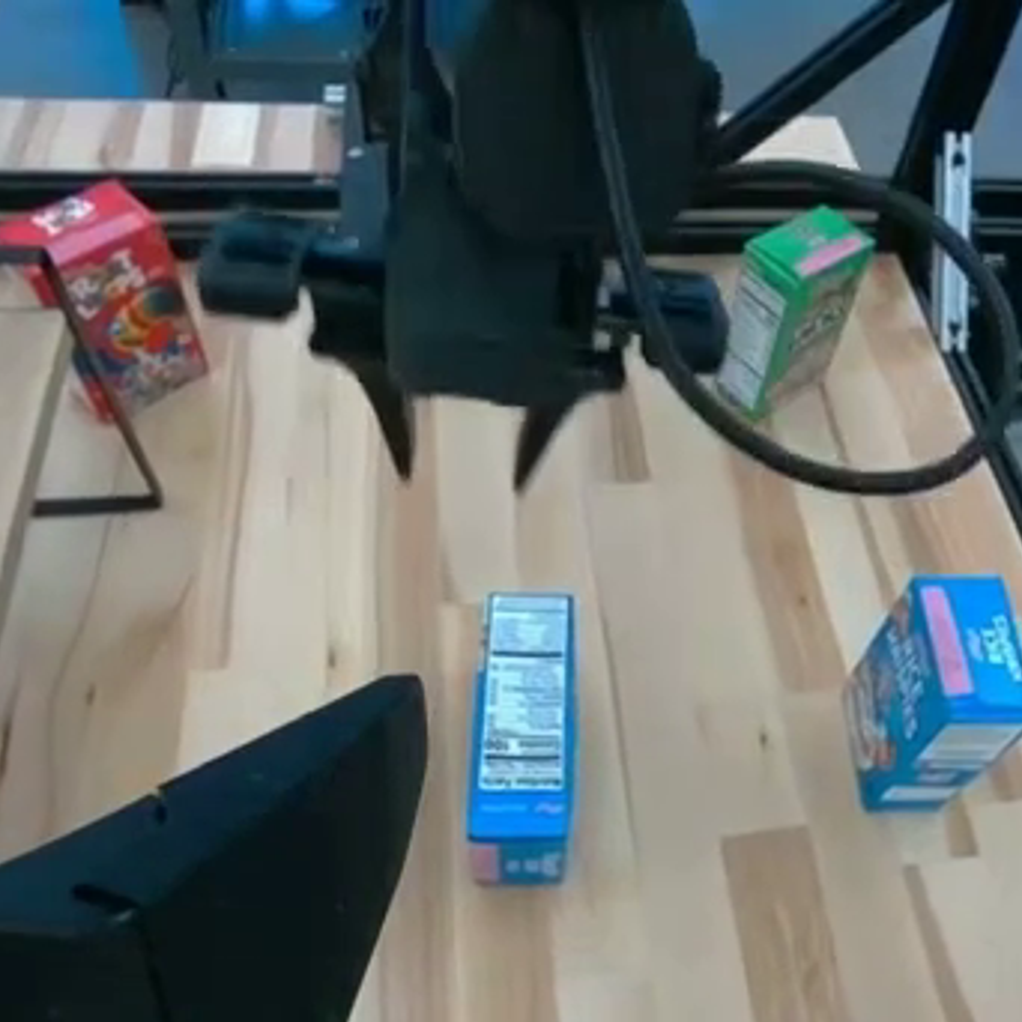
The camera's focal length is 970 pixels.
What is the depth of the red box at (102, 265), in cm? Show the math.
True size ≈ 12.8 cm
Endpoints: (54, 204), (192, 380)
Size in pixels = √((192 - 54)² + (380 - 204)²) = 224 px
Depth = focal length · true size / size in pixels = 970 · 12.8 / 224 = 55.4 cm
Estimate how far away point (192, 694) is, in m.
0.50
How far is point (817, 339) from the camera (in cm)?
63.6
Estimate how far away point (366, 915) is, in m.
0.09
